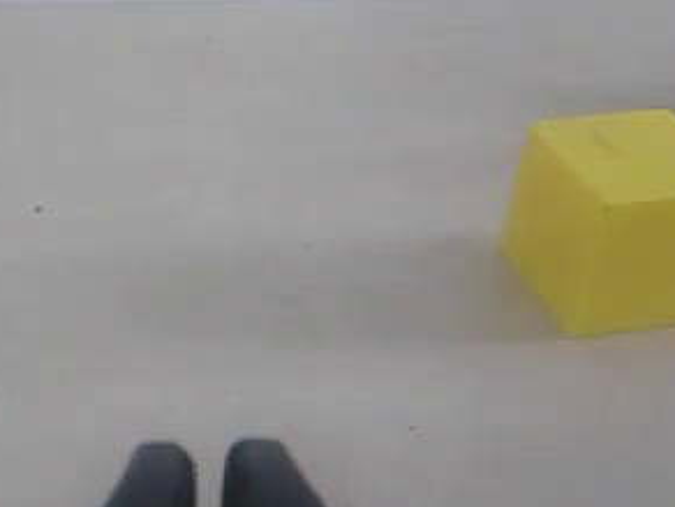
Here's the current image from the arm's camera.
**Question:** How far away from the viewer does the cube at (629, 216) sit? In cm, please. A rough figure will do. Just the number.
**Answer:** 41

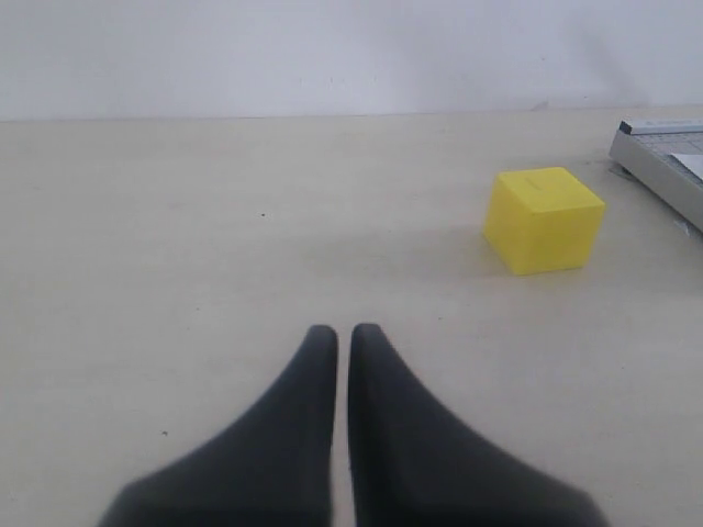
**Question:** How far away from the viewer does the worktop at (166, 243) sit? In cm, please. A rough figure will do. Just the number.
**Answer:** 44

